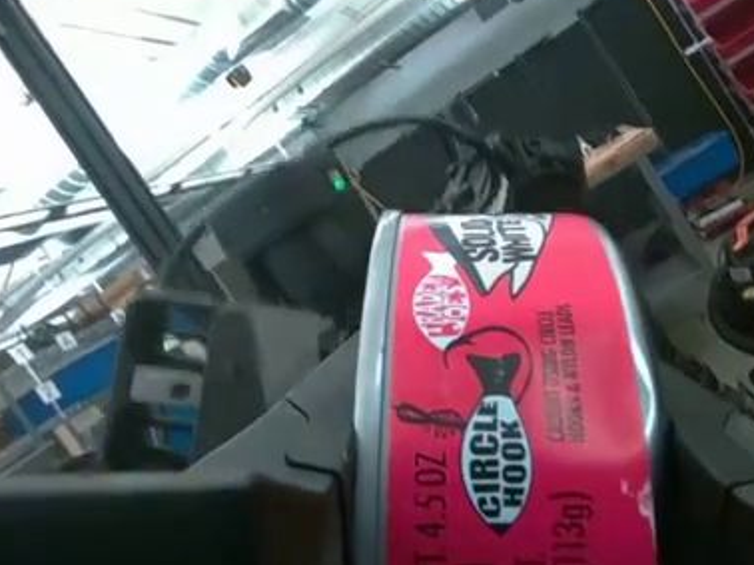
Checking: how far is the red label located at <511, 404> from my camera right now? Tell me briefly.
7.1 cm.
